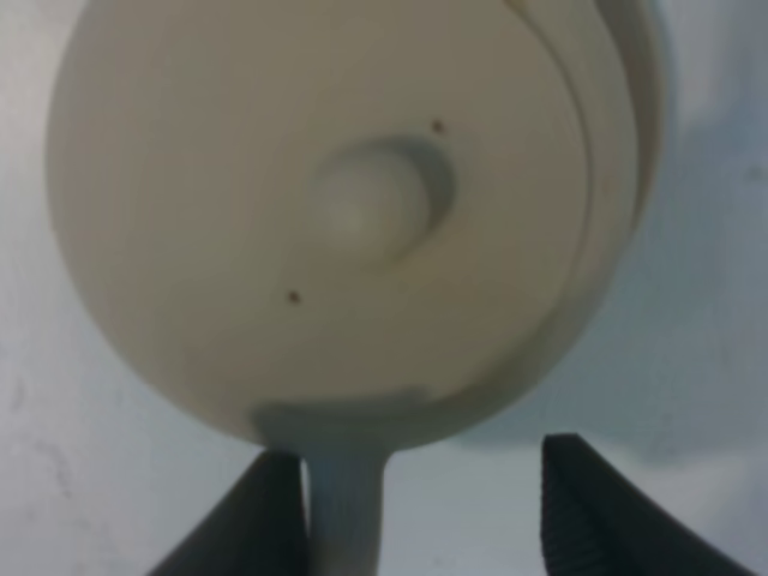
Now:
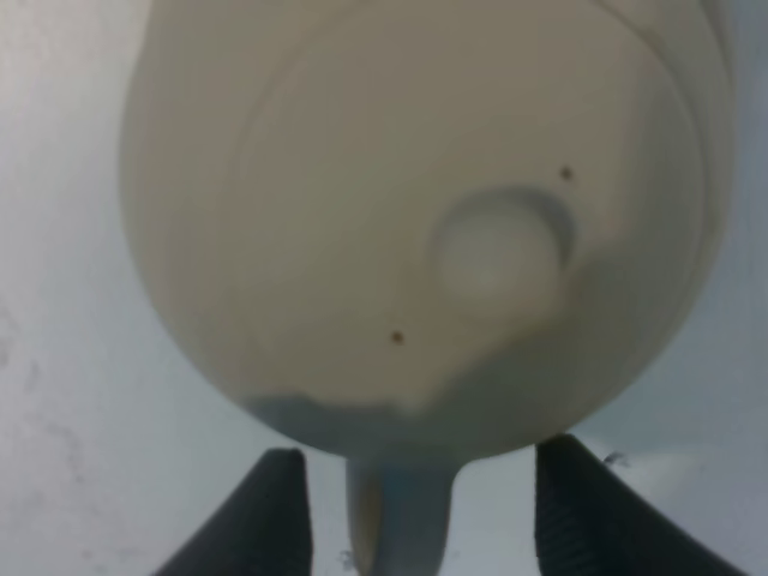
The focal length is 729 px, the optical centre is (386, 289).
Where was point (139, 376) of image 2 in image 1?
[117, 394]
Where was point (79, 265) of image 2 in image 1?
[57, 293]
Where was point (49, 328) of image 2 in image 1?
[33, 352]
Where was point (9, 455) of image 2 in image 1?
[3, 472]
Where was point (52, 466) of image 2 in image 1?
[42, 481]
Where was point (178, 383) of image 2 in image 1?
[153, 400]
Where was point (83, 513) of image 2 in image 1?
[73, 526]
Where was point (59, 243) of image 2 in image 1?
[37, 273]
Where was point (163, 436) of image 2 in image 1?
[143, 451]
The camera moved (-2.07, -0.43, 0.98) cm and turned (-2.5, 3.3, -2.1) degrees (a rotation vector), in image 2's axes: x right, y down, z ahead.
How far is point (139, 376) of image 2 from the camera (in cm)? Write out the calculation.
Same point in image 1: (117, 394)
Lens distortion: small
Without the rotation = (117, 394) rotated by (2.5, -3.3, 2.1) degrees = (67, 353)
Shift in x = 67 − 139 = -72 px
Pixels from centre = 67 − 386 = -319 px
Depth = (focal length × move right − pixels from centre × move ahead) / shift = (729 × (-2.07) − (-319) × 0.98) / (-72) = (-1509.03 − (-312.62)) / (-72) = -1196.41 / (-72) = 16.6 cm
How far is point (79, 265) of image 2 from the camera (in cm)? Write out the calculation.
Same point in image 1: (57, 293)
Lens distortion: small
Without the rotation = (57, 293) rotated by (2.5, -3.3, 2.1) degrees = (5, 248)
Shift in x = 5 − 79 = -74 px
Pixels from centre = 5 − 386 = -381 px
Depth = (focal length × move right − pixels from centre × move ahead) / shift = (729 × (-2.07) − (-381) × 0.98) / (-74) = (-1509.03 − (-373.38)) / (-74) = -1135.65 / (-74) = 15.3 cm
